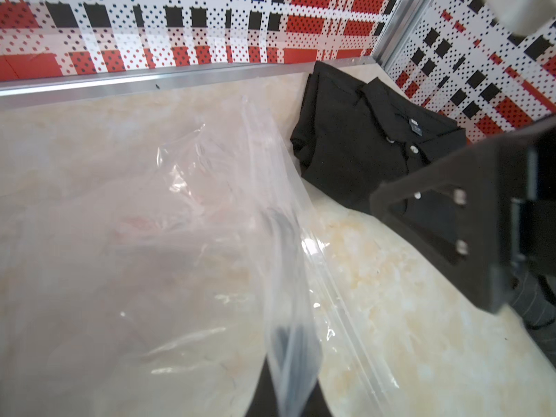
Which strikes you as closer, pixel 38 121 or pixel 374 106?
pixel 38 121

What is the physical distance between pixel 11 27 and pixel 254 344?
14.07 inches

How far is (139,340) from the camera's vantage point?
165 millimetres

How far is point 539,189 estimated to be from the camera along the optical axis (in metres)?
0.077

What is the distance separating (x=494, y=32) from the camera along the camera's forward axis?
34.4cm

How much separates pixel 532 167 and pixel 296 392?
102mm

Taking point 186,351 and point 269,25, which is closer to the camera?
point 186,351

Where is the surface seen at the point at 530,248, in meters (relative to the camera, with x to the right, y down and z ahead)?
(0.093, 0.014, 0.083)

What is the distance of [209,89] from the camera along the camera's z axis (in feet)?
0.968

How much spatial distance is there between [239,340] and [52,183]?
0.637 feet

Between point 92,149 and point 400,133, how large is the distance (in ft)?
1.146

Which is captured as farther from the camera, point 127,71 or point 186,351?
point 127,71

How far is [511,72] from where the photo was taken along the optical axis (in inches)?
13.47

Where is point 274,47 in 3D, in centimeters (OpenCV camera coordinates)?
(-0.5, -24.2, 37.3)

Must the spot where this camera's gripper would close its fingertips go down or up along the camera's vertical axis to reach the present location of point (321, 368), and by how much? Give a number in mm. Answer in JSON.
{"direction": "down", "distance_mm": 67}

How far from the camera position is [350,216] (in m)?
0.256

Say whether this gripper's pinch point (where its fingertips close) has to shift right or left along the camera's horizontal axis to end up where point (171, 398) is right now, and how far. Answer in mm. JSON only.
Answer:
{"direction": "left", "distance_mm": 72}

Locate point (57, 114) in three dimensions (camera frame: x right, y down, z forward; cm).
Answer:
(-20.9, -8.4, 22.7)

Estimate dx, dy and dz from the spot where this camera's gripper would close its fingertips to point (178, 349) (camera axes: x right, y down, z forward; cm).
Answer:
(-7.3, 4.3, 7.2)

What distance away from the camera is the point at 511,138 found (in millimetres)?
79

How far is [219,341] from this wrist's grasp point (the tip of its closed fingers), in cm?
10.2

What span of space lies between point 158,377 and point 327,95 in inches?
12.52

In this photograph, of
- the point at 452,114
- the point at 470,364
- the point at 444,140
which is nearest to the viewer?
the point at 470,364

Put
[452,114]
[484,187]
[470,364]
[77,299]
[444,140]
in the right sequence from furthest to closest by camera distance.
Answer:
[452,114]
[444,140]
[470,364]
[77,299]
[484,187]

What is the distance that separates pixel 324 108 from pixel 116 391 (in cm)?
30.8

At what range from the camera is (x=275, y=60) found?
0.383 meters

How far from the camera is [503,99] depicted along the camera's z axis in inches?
14.15
